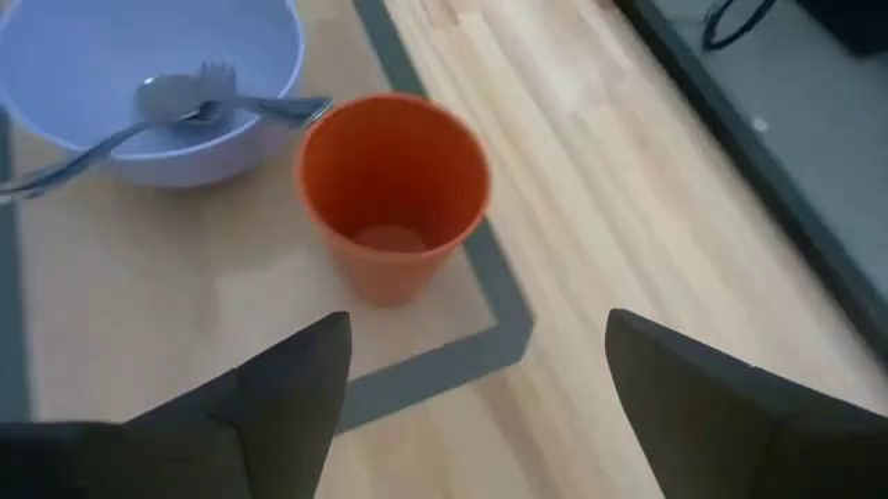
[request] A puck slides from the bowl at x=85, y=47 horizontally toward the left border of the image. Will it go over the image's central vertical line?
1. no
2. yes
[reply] 1
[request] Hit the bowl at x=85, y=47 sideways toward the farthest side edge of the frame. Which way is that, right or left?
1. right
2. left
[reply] 1
